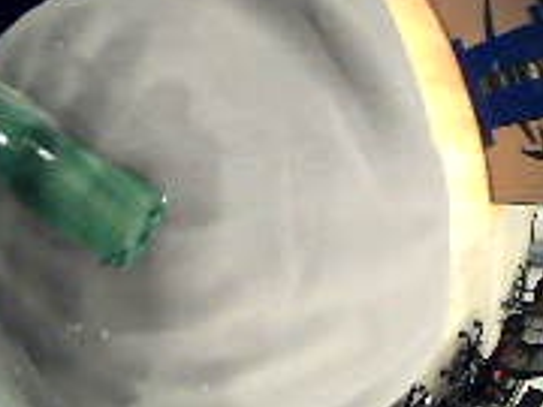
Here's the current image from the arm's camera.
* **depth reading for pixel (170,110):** 7.3 cm
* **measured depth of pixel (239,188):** 8.5 cm
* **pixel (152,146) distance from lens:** 7.0 cm
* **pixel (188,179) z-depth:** 7.7 cm
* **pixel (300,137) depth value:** 9.7 cm
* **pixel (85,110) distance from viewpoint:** 5.9 cm
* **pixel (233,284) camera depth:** 8.3 cm
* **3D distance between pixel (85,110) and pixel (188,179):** 4.3 cm
